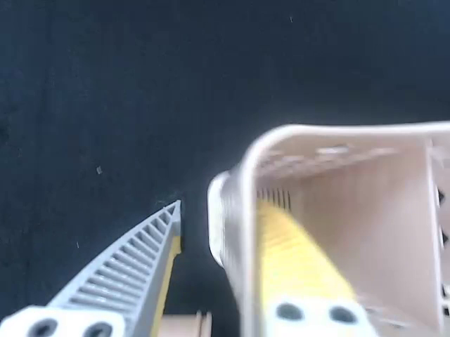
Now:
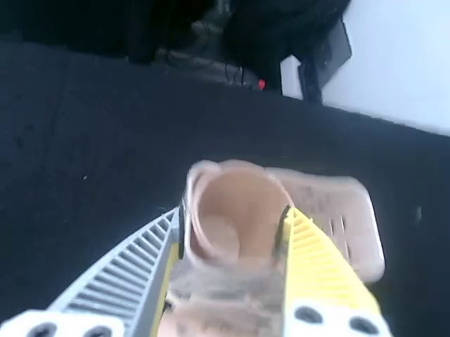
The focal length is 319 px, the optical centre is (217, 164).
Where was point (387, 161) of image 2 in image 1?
out of view
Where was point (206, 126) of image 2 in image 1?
[284, 61]
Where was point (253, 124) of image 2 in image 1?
[364, 52]
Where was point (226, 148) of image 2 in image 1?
[319, 99]
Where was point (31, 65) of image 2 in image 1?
out of view
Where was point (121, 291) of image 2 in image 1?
on the gripper
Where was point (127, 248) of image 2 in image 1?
on the gripper
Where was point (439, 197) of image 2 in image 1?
out of view
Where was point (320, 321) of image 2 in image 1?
on the gripper
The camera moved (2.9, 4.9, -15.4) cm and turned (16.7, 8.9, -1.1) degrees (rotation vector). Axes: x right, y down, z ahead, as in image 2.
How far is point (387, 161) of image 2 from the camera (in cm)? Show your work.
Same point in image 1: out of view, so can't triangulate
Estimated depth: about 48.6 cm
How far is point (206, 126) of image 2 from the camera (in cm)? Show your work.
Same point in image 1: (284, 61)
Lens distortion: small
With the camera's turn undone = (284, 61) rotated by (-16.7, -8.9, 1.1) degrees = (232, 159)
Shift in y = 159 - 126 = 33 px
Pixels from centre = 159 - 164 = -5 px
Depth = (focal length * move down - pixels from centre * move ahead) / shift = (319 * 4.9 - (-5) * (-15.4)) / 33 = (1563.1 - 77) / 33 = 1486.1 / 33 = 45.0 cm
